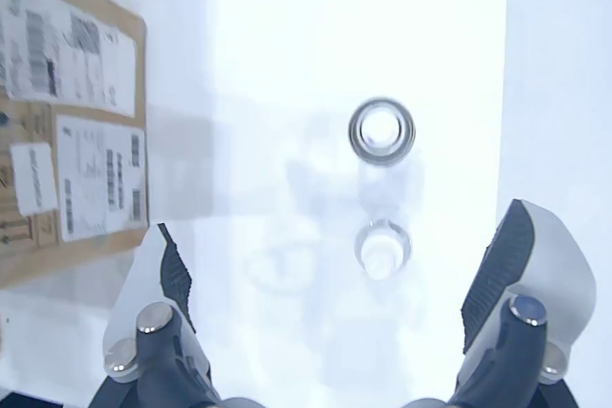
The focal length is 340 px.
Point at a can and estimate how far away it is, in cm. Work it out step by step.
Location: (382, 130)
Edges: (349, 132), (415, 132)
Span in the image = 415 - 349 = 66 px
Real span ≈ 4.4 cm
Distance from the camera = focal length × real span / span in the image = 340 × 4.4 / 66 = 22.7 cm
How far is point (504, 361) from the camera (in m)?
0.068
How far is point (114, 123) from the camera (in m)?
0.300
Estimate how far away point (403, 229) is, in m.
0.311
